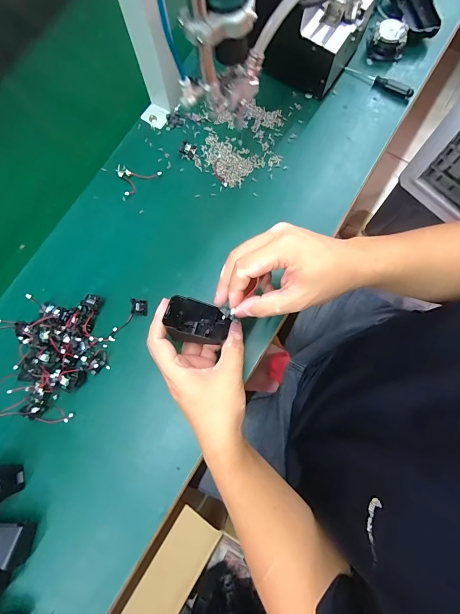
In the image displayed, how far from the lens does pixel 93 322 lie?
449mm

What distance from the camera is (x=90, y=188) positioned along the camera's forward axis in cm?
48.6

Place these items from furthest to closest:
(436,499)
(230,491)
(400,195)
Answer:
(400,195), (230,491), (436,499)

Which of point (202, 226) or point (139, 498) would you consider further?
point (202, 226)

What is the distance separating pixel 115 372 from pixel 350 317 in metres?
0.37

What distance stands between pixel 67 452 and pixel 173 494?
14.6 cm

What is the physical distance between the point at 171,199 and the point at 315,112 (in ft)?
0.85

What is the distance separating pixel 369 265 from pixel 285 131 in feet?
0.95

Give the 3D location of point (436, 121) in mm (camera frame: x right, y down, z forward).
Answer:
(823, -738, 1325)

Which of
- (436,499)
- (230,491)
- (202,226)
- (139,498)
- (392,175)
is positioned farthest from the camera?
(392,175)

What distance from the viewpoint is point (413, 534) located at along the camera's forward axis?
223 mm

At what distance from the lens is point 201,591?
73.5 centimetres

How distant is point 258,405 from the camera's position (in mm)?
586

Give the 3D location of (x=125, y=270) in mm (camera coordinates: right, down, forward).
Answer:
(-147, -51, 468)

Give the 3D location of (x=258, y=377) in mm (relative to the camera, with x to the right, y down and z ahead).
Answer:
(95, 238, 1116)

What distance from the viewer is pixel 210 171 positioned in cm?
49.1

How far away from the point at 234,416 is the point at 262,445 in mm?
236

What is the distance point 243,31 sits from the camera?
24.4cm

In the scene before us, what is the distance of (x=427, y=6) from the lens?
524mm

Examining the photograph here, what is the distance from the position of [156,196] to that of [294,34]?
28.1 cm

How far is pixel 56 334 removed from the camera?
0.41 metres

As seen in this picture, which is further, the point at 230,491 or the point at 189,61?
the point at 230,491

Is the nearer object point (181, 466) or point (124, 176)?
point (181, 466)
